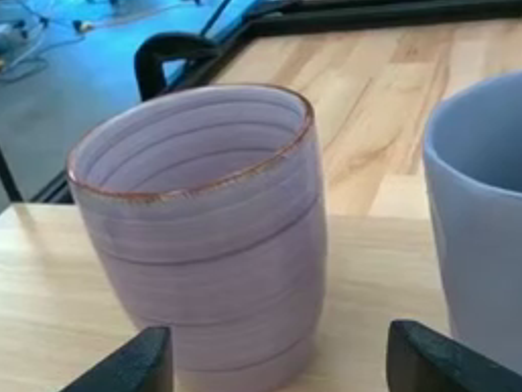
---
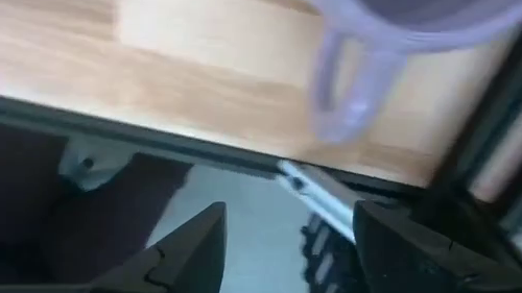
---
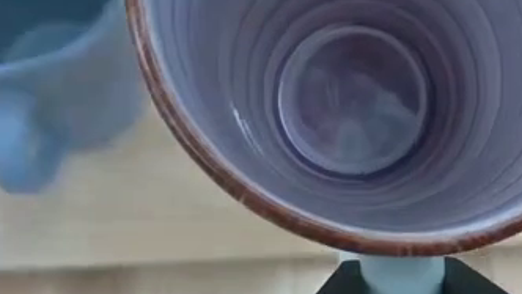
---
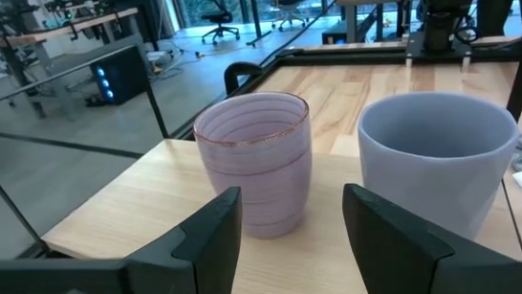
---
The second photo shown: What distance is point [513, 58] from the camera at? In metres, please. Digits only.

0.201

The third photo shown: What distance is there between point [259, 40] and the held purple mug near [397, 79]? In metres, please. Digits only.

0.049

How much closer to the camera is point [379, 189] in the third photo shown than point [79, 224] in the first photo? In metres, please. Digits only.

0.265

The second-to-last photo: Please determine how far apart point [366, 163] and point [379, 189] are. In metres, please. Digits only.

0.021

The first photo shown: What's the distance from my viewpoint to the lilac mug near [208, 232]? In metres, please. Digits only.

0.201

